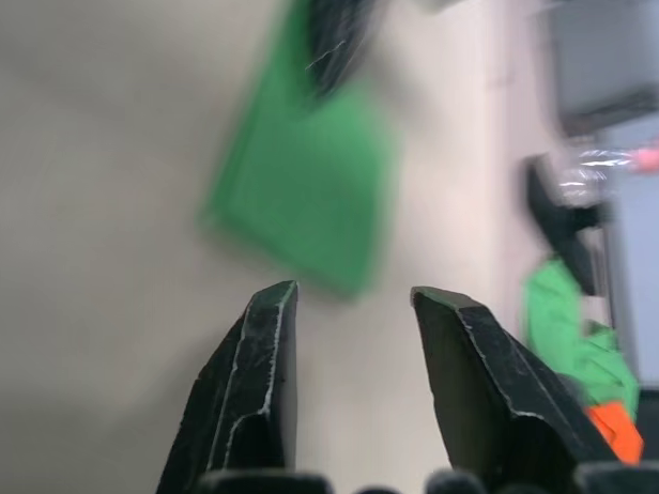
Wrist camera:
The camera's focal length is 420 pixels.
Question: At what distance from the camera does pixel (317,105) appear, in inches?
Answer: 6.3 in

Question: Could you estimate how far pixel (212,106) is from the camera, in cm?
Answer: 12.7 cm

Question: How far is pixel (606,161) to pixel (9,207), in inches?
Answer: 19.3 in

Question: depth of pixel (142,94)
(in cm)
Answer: 11.2 cm

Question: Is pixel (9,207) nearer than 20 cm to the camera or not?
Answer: Yep

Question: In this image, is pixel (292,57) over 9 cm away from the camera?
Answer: Yep

